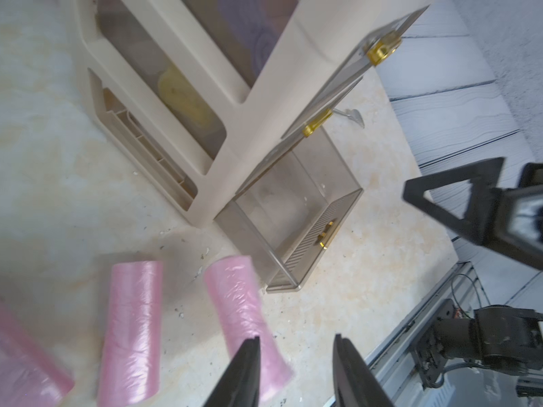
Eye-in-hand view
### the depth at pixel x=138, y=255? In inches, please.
approximately 8.7 in

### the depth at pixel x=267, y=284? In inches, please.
approximately 10.1 in

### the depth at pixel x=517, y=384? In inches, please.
approximately 17.3 in

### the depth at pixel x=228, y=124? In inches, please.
approximately 5.2 in

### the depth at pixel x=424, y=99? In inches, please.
approximately 24.8 in

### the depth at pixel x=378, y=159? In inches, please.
approximately 19.7 in

